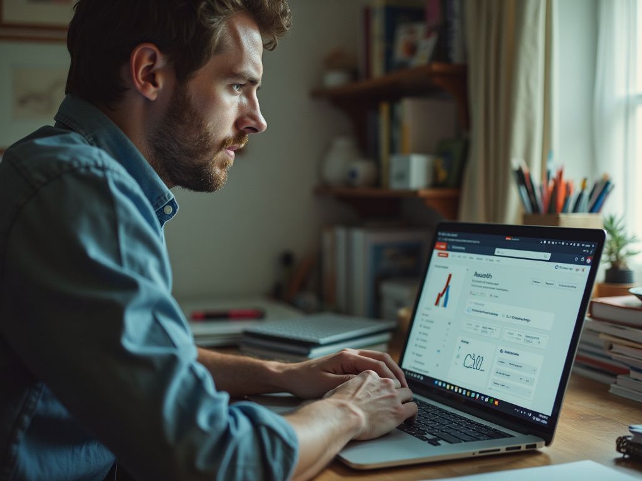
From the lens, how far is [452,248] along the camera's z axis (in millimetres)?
1265

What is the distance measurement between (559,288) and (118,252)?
24.5 inches

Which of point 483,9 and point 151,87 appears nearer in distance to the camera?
point 151,87

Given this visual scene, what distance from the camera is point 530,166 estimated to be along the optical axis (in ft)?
5.33

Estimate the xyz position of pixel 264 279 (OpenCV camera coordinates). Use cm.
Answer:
(-19, 13, 244)

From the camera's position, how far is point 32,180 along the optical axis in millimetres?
792

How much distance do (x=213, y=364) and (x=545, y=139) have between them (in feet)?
2.97

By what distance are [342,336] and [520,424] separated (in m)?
0.63

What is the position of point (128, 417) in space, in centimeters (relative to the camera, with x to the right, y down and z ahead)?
(-19, 17, 71)

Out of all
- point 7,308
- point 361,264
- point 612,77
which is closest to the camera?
point 7,308

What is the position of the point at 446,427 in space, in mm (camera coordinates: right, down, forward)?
(178, 266, 1026)

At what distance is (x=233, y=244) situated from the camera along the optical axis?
7.87 ft

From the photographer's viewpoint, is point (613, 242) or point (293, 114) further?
point (293, 114)

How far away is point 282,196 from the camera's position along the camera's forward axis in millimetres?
2430

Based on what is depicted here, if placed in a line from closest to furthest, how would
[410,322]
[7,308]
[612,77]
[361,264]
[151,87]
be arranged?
[7,308] → [151,87] → [410,322] → [612,77] → [361,264]

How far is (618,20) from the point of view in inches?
64.7

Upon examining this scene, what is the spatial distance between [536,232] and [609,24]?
2.66ft

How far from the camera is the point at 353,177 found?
2214 millimetres

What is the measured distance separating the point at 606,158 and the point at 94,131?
120cm

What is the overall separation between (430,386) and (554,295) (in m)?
0.27

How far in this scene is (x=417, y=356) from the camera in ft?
4.06

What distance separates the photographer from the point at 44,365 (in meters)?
0.75
